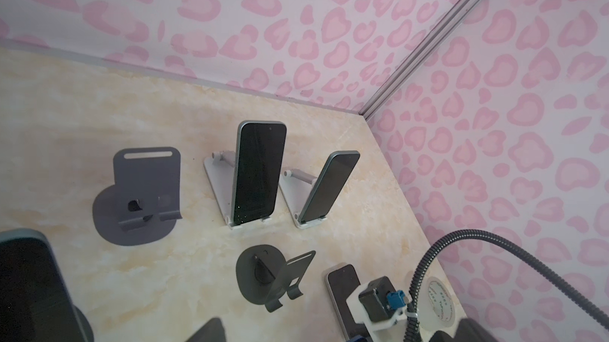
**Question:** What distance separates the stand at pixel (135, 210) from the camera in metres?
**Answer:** Along the camera's viewing axis, the stand at pixel (135, 210) is 0.274 m out.

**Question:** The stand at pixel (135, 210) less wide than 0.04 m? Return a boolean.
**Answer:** false

